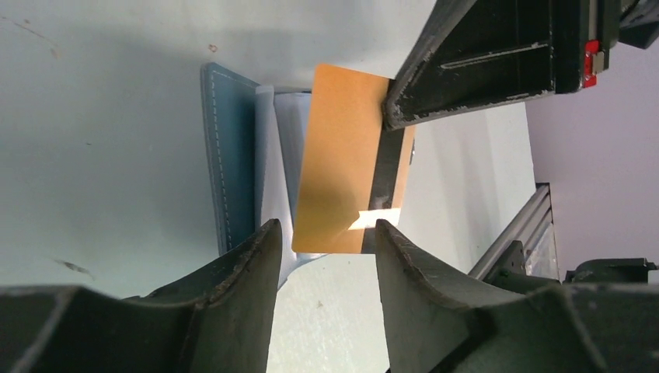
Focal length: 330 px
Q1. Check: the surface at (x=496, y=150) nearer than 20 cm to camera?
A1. no

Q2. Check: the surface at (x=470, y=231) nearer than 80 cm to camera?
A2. yes

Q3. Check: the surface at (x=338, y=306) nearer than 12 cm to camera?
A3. no

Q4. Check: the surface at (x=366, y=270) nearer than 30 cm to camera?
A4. yes

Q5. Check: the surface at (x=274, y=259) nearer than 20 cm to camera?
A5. yes

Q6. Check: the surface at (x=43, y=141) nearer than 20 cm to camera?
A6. yes

